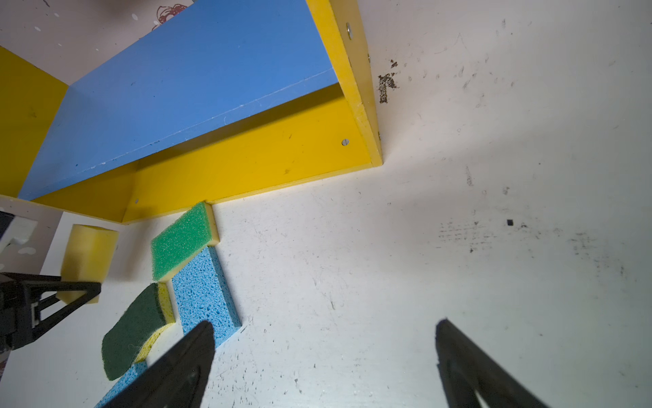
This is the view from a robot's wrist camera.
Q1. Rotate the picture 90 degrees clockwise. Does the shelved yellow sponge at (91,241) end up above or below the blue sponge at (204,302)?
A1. above

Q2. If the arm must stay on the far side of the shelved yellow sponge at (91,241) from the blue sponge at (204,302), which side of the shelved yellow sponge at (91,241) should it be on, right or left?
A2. left

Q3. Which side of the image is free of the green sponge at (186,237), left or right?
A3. right

